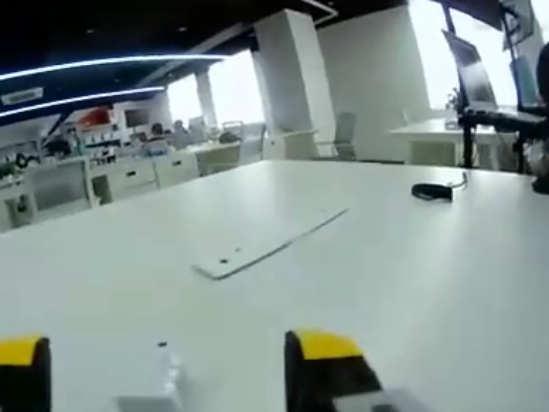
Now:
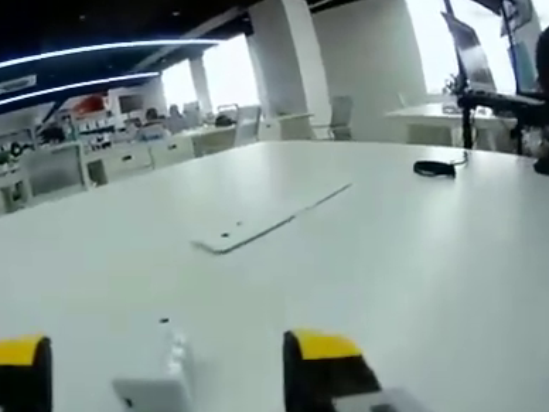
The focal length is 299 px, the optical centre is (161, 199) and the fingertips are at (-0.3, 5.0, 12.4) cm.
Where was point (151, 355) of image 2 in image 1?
[149, 376]
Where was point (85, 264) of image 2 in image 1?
[89, 284]
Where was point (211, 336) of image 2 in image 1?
[208, 358]
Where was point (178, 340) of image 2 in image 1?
[174, 364]
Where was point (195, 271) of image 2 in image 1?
[194, 295]
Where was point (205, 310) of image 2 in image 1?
[202, 334]
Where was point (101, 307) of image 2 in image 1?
[103, 327]
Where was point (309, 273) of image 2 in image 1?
[303, 299]
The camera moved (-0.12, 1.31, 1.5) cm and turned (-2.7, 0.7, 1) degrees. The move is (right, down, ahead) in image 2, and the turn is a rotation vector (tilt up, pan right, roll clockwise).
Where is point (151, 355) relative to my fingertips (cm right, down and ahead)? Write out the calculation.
Match in image 1: (149, 376)
Lens distortion: too large to triangulate
Depth by eye ≈ 13.2 cm
Right of the camera ≈ -0.5 cm
Down from the camera ≈ 7.6 cm
Offset = (right, down, depth) - fingertips = (-0.5, 7.6, 13.2) - (-0.3, 5.0, 12.4) = (-0.2, 2.6, 0.8) cm
Would the fingertips close on that exact spot? no
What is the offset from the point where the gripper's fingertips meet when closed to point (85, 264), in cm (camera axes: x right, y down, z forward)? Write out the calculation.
Match in image 1: (89, 284)
Lens distortion: small
Without the rotation = (89, 284) rotated by (2.7, -0.7, -1) degrees = (87, 270)
Disparity in y = 270 - 264 = 6 px, too small to triangulate
Depth by eye ≈ 35.2 cm
Right of the camera ≈ -9.3 cm
Down from the camera ≈ 7.9 cm
Offset = (right, down, depth) - fingertips = (-9.3, 7.9, 35.2) - (-0.3, 5.0, 12.4) = (-9.0, 2.9, 22.8) cm
Would the fingertips close on that exact spot? no
